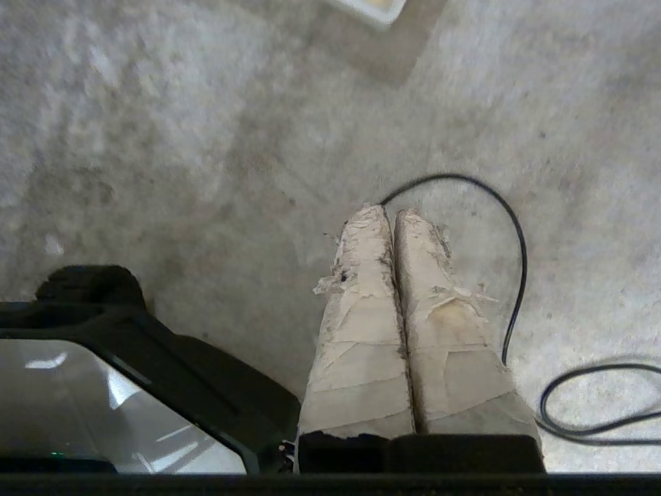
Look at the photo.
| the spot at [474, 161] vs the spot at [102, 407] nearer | spot at [102, 407] |
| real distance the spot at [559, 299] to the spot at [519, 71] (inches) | 10.4 |
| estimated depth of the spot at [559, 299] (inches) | 20.1 |
